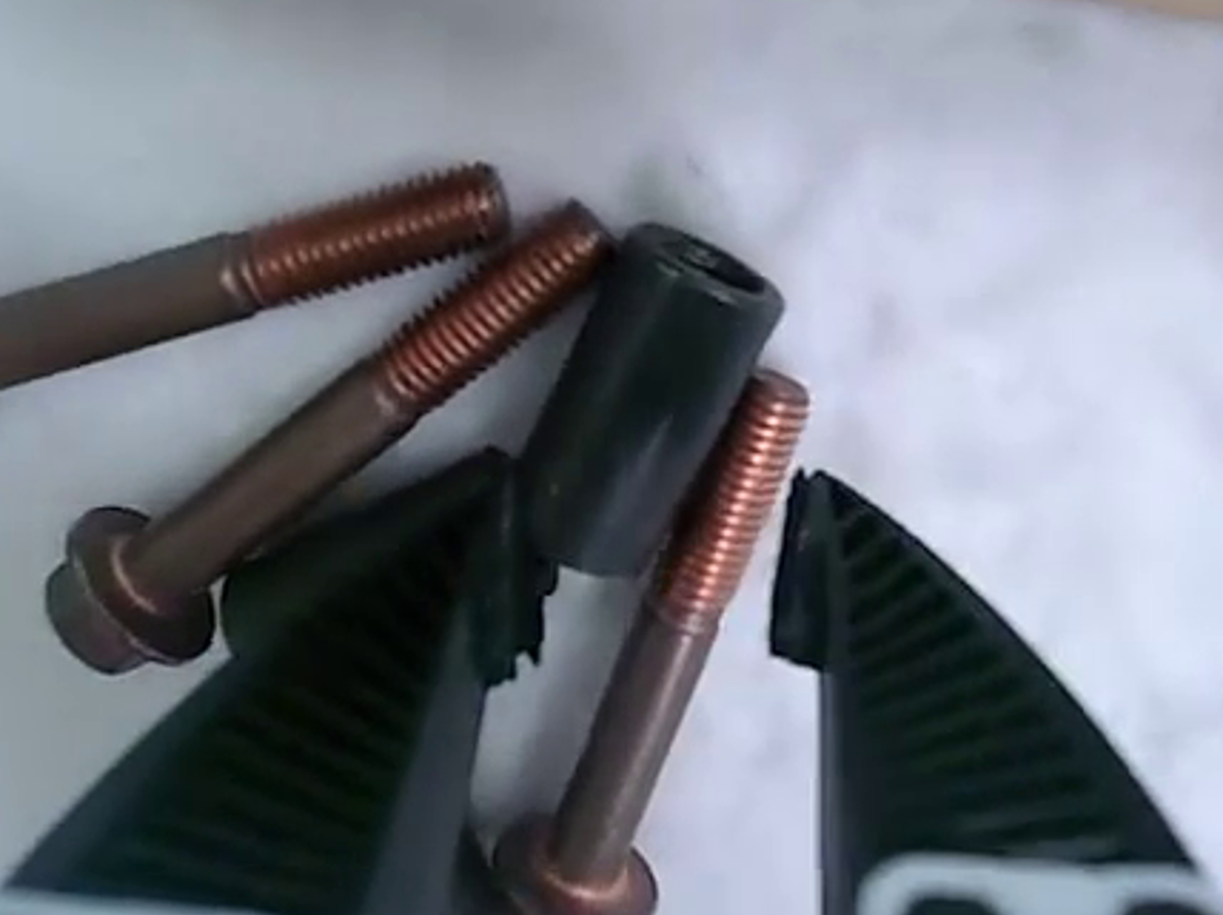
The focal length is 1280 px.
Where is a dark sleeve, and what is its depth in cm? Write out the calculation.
Pixel: (648, 394)
Edge pixels: (555, 563), (713, 247)
Apparent span = √((713 - 555)² + (563 - 247)²) = 353 px
Real span ≈ 3.7 cm
Depth = focal length · real span / apparent span = 1280 · 3.7 / 353 = 13.4 cm
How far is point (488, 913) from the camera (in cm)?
15.8
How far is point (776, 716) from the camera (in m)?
0.156
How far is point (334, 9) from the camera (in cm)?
13.9
